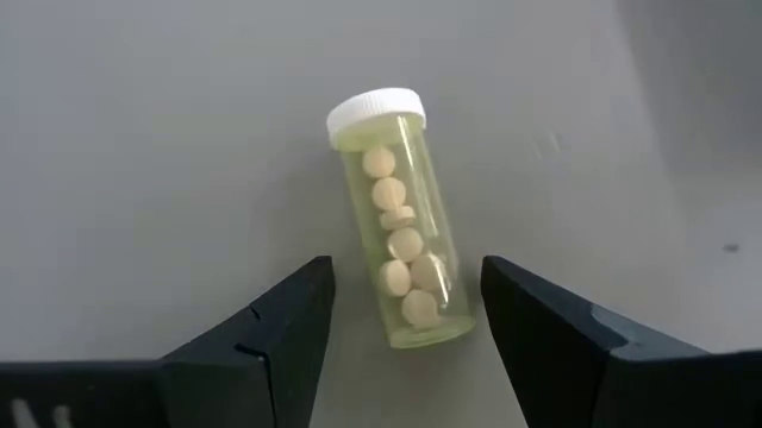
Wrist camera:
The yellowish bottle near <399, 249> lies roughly 14 millimetres from the fingertips.
